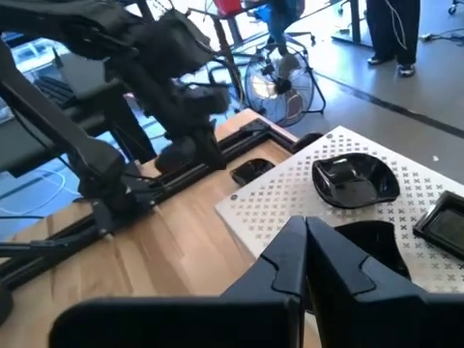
The real width of the black dish at (355, 182) is roughly 8.8 cm.
